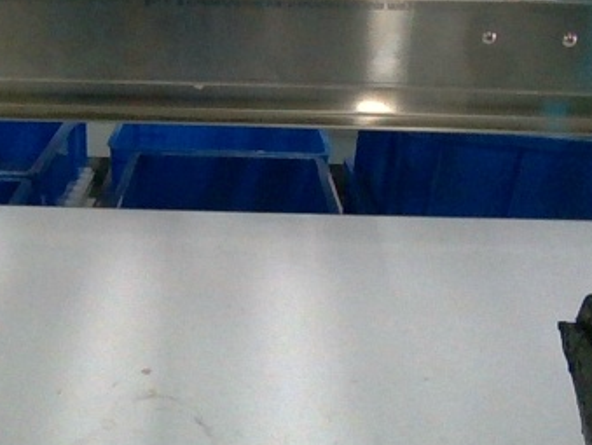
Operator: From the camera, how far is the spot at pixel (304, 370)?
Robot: about 44.5 centimetres
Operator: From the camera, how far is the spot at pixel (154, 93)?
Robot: about 51.5 centimetres
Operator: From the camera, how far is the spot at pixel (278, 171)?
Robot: about 126.0 centimetres
